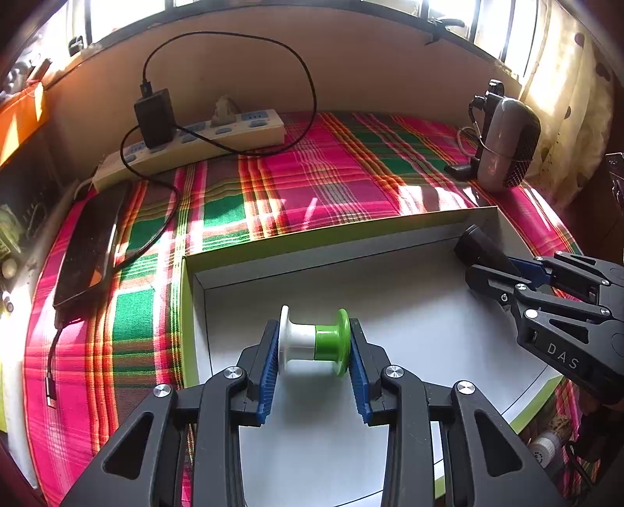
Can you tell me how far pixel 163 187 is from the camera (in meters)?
0.214

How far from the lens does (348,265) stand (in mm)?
158

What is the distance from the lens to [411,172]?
0.799 feet

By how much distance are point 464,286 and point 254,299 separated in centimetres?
14.9

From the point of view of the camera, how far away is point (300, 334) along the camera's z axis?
0.102 m

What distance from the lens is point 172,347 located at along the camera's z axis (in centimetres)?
11.9

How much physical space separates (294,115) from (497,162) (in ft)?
0.991

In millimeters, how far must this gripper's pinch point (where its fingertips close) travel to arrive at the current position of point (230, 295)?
53

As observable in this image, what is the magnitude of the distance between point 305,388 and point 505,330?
15.1 cm

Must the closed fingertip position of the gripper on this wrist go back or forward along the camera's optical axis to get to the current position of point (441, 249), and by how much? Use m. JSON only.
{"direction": "forward", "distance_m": 0.041}

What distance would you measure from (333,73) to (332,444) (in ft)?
1.468

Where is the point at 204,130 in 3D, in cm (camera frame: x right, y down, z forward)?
(-13.2, -16.5, 24.1)

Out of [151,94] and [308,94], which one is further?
[308,94]

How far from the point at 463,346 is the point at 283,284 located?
0.125 metres

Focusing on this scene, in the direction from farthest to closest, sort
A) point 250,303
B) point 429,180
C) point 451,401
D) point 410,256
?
point 429,180 → point 410,256 → point 250,303 → point 451,401

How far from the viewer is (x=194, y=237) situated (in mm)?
169

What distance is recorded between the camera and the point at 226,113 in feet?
0.803

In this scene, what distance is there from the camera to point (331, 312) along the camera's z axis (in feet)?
0.455

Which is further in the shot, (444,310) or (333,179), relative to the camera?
(333,179)

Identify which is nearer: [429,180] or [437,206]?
[437,206]

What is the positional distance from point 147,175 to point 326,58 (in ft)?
1.022

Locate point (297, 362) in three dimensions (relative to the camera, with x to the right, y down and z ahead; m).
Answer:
(-0.008, 0.052, 0.121)

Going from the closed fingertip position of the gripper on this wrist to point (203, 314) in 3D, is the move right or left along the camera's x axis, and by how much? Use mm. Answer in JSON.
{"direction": "left", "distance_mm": 63}

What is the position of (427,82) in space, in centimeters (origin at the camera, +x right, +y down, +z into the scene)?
(22.3, -35.3, 32.4)

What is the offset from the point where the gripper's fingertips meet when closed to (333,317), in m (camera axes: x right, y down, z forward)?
(0.013, -0.004, 0.007)

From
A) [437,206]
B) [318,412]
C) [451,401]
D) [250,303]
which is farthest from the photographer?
[437,206]

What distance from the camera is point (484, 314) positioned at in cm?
14.1
